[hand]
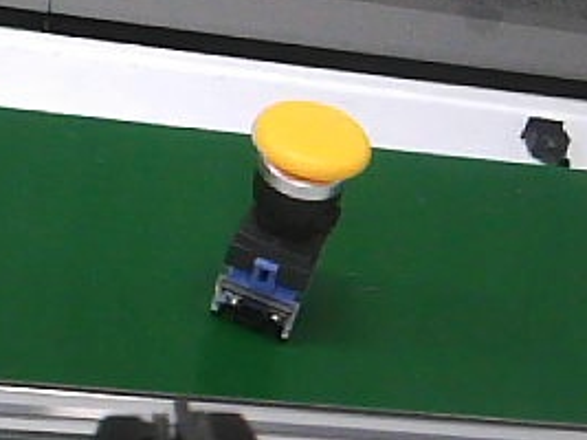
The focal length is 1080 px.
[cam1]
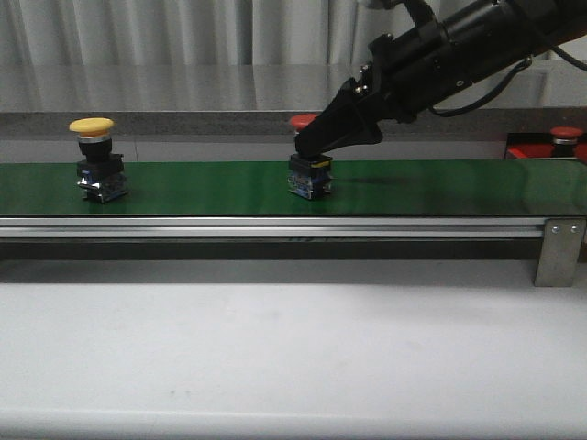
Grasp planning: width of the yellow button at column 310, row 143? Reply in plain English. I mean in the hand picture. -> Probably around 3.7 cm.
